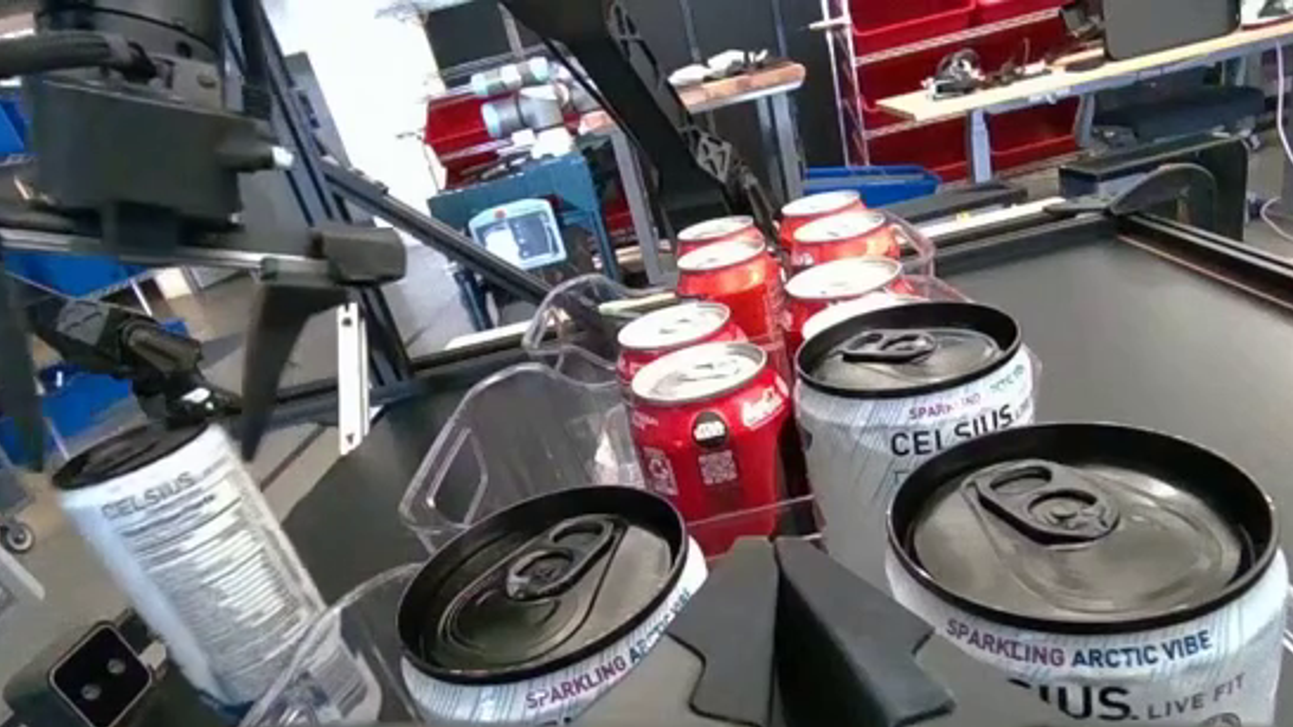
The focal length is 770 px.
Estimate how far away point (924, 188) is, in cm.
308.7
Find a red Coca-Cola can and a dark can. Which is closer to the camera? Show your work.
Red Coca-Cola can: pixel (687, 323), depth: about 35.6 cm
Dark can: pixel (1088, 560), depth: about 10.9 cm
Comparison: 10.9 < 35.6
Closer to the camera: dark can
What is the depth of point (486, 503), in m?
0.39
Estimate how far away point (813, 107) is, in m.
3.77
